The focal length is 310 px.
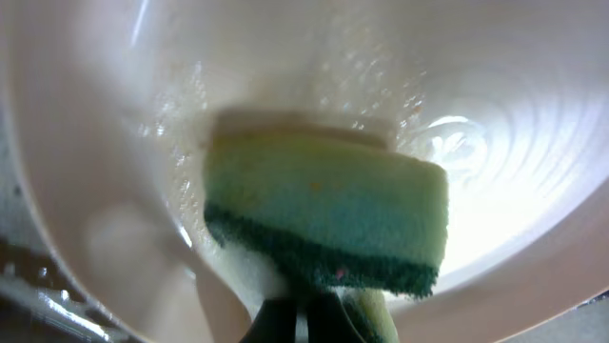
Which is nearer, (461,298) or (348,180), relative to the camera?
(348,180)

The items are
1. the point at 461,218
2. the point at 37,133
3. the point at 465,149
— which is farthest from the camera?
the point at 461,218

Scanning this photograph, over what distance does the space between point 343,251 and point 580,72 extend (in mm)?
76

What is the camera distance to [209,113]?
6.7cm

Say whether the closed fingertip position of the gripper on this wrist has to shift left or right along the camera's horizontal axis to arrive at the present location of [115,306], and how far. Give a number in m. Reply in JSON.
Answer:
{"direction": "left", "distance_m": 0.058}

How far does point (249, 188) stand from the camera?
0.236ft

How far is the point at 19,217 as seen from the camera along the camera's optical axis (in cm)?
7.9

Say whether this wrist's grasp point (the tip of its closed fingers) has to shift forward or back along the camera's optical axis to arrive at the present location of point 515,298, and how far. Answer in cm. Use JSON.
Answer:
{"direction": "forward", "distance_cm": 3.0}

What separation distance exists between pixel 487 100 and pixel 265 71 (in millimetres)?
55

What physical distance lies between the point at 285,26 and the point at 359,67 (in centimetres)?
1.8

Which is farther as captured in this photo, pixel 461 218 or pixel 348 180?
pixel 461 218

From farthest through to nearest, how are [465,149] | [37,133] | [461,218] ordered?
[461,218] > [465,149] > [37,133]

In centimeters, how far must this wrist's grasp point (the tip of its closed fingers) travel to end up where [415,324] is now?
5.8

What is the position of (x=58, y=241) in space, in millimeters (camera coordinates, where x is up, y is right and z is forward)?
(-18, -63, 78)

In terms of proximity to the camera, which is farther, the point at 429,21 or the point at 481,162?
the point at 481,162

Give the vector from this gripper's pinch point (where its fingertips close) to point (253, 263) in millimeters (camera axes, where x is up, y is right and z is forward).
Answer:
(11, -12, -17)

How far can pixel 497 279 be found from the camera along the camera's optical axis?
13.0 centimetres

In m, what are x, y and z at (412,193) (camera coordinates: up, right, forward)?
(-0.005, 0.028, 0.080)

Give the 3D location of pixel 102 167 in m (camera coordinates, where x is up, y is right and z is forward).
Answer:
(0.001, -0.046, 0.069)

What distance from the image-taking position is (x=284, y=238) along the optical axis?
0.238 ft

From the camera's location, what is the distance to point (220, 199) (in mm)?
74

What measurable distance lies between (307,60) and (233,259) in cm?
5.3

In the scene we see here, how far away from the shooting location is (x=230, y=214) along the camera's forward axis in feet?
0.241

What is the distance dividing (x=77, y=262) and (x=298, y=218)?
0.064 meters

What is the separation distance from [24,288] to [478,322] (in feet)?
0.524

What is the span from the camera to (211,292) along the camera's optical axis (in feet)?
0.346

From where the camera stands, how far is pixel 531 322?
12.0 cm
